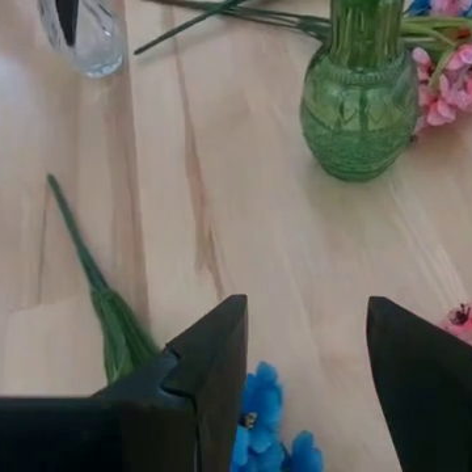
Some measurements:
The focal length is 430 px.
In the wrist view, how should the gripper be shifted to sit in line with the green vase seen at column 361, row 112?
(A) right by 3.8 cm, up by 3.9 cm
(B) left by 3.8 cm, up by 3.9 cm
(C) left by 3.8 cm, down by 3.9 cm
(D) right by 3.8 cm, down by 3.9 cm
Answer: (A) right by 3.8 cm, up by 3.9 cm
Give the along-axis distance from the fingertip plane to the green vase seen at column 361, row 112.
(A) 14.3 cm
(B) 24.7 cm
Answer: (A) 14.3 cm
